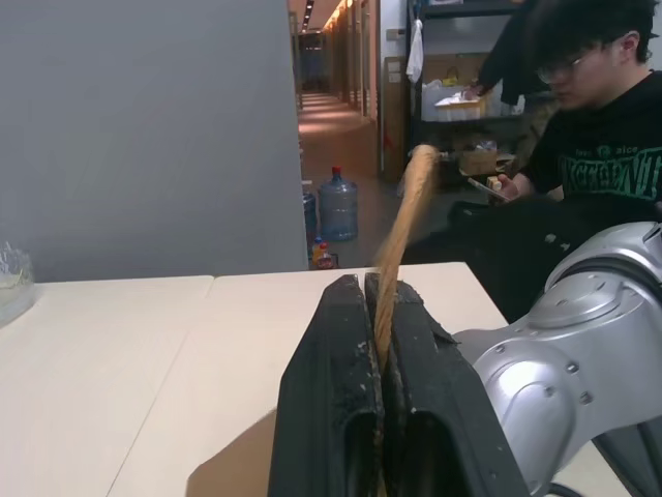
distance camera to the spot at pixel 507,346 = 0.17 m
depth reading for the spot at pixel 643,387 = 0.18 m
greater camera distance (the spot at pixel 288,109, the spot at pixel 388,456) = the spot at pixel 288,109
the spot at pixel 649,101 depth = 0.86 m
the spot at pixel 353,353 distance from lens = 0.07 m
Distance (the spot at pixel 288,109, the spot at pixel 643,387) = 0.77 m
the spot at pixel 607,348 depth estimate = 0.18 m
